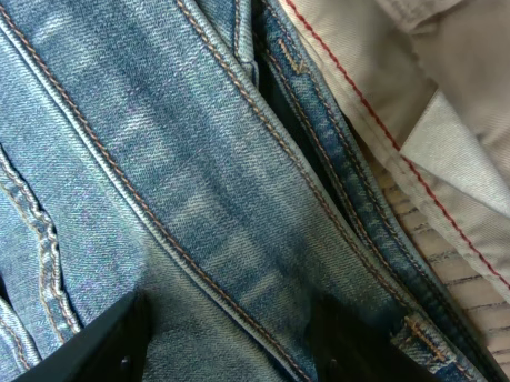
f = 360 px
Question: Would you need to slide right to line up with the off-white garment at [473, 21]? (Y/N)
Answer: Y

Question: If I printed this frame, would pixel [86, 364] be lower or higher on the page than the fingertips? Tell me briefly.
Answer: In the frame, pixel [86, 364] appears lower than the fingertips.

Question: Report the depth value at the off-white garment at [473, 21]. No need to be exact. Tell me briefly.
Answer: The depth is 55 mm.

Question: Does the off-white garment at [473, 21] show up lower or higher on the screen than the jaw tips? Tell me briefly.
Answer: In the 2D image, the off-white garment at [473, 21] appears higher than the jaw tips.

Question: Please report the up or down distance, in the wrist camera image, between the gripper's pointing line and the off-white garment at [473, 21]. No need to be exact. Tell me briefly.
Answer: That's 71 mm up, gripper frame.

